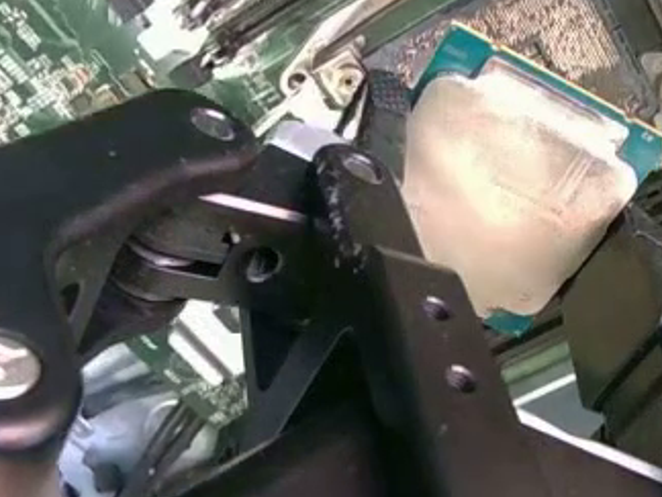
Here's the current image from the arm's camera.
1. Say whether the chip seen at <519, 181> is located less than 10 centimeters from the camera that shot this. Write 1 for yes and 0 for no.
0
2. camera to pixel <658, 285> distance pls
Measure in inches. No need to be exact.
5 inches
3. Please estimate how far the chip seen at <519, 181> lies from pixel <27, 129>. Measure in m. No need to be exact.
0.14 meters
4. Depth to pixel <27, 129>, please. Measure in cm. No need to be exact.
22 centimeters
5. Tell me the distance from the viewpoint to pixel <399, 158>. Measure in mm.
122 millimeters
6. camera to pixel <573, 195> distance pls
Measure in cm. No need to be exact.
14 centimeters
